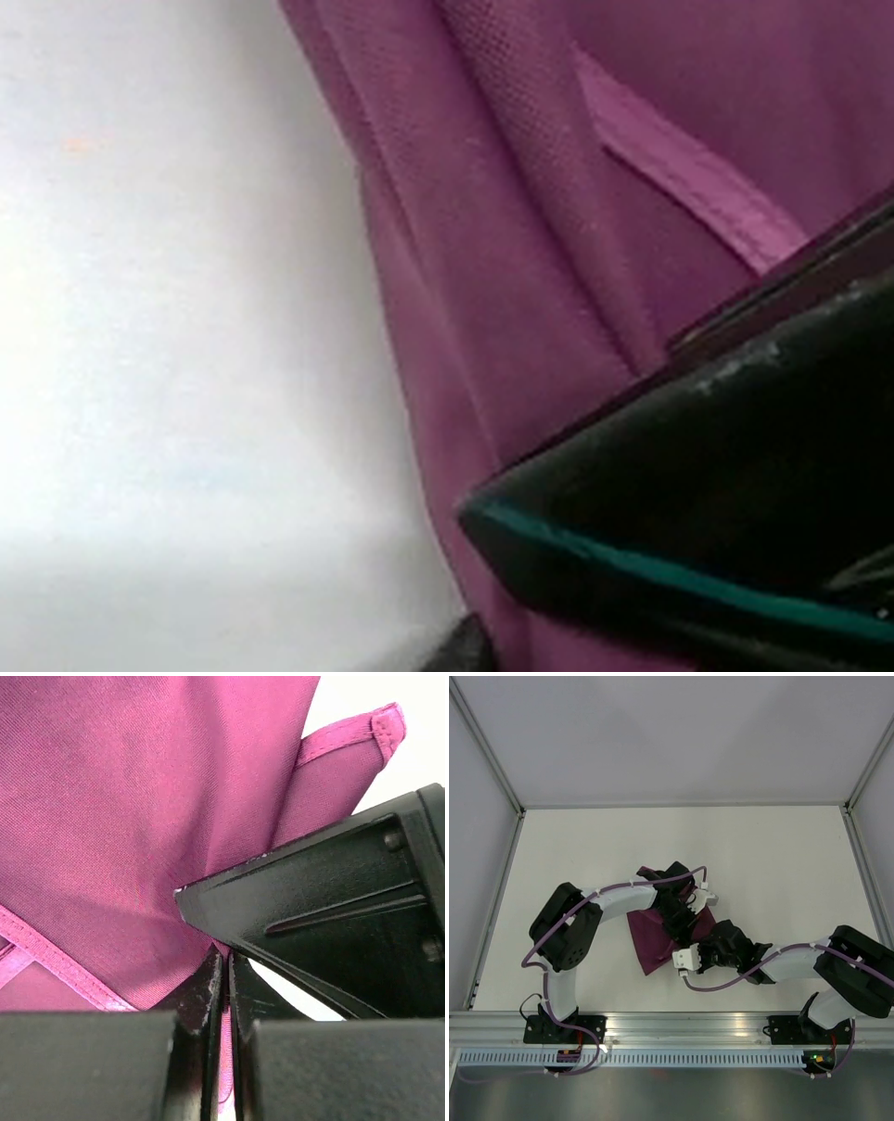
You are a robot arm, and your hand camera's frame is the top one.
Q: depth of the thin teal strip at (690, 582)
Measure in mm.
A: about 115mm
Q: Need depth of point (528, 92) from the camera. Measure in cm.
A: about 13.2cm
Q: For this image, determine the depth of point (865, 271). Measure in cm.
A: about 9.9cm
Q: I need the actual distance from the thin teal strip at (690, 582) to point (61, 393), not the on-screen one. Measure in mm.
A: about 63mm
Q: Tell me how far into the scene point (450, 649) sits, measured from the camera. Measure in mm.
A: about 134mm
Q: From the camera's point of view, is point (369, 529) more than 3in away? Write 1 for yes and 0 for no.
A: 1
